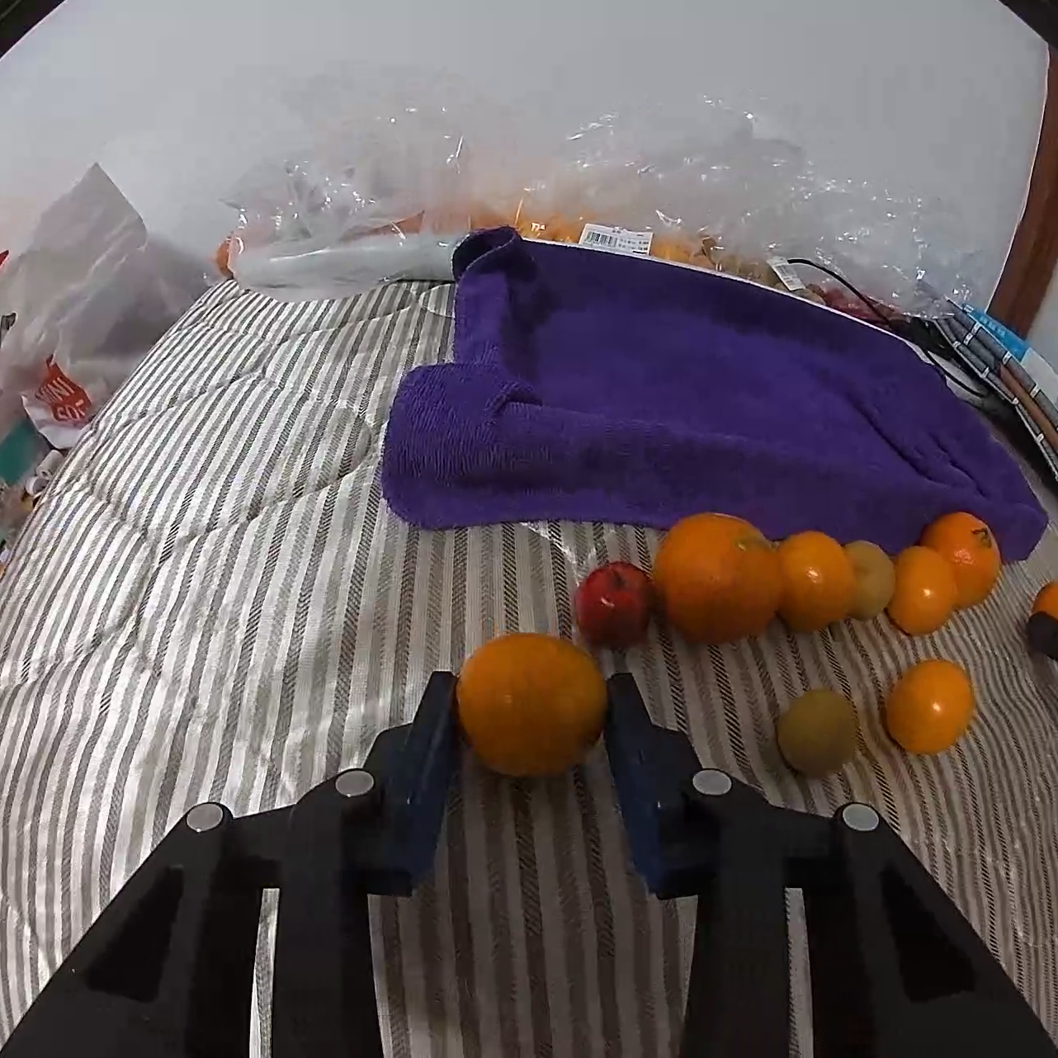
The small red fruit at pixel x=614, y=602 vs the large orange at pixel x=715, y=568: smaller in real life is the small red fruit.
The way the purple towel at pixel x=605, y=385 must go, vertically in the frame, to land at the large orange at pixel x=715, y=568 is down.
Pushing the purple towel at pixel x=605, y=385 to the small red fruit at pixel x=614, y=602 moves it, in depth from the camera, closer
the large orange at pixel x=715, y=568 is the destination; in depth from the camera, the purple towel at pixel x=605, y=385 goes closer
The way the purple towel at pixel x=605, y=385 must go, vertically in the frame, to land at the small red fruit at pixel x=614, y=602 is down.
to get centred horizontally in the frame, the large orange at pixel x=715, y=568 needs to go left.
